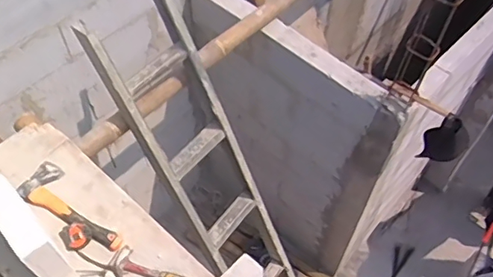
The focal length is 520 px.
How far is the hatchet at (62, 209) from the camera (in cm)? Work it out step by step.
Edges: (35, 171), (115, 251)
True size ≈ 32.1 cm
Size in pixels = √((115 - 35)² + (251 - 171)²) = 113 px
Depth = focal length × true size / size in pixels = 520 × 32.1 / 113 = 147.7 cm
